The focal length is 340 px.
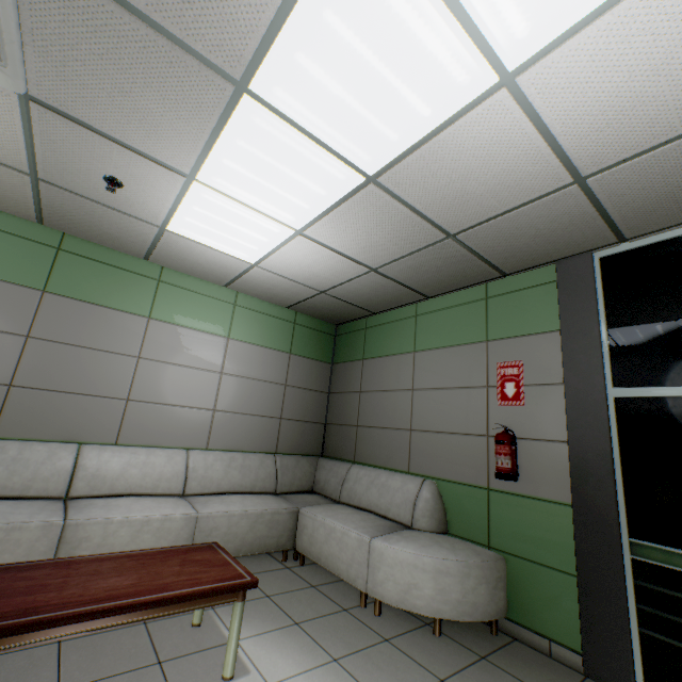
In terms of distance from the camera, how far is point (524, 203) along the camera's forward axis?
8.48 feet

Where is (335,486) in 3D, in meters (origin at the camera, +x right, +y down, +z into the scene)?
(-0.08, 1.96, 4.59)

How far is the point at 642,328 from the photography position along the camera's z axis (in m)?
2.72

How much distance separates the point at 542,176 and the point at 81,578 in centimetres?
380

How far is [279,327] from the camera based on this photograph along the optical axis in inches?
208

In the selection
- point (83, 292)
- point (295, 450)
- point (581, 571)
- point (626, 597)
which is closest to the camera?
point (626, 597)

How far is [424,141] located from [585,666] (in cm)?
382

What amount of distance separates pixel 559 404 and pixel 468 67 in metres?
2.66

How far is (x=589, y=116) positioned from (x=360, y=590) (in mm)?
3926

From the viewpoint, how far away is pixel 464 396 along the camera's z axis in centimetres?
375

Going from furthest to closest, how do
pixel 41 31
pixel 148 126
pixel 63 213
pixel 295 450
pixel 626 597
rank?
pixel 295 450, pixel 63 213, pixel 626 597, pixel 148 126, pixel 41 31

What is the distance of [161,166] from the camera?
259 cm

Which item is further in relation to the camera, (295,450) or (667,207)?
(295,450)

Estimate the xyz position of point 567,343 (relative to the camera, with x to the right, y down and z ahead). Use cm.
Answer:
(203, 2, 306)

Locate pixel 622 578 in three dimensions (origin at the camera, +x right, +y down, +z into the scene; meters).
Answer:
(2.00, 1.68, 2.42)

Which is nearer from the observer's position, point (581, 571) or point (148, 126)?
point (148, 126)

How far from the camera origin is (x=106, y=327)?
3875 mm

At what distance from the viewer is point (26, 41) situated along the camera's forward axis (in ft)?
5.86

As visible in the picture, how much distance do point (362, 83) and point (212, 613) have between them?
3.84 metres

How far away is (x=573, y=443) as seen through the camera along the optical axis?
2836 millimetres

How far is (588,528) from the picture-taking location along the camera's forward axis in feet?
8.63

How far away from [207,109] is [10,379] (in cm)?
326

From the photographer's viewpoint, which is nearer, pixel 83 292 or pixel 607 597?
pixel 607 597
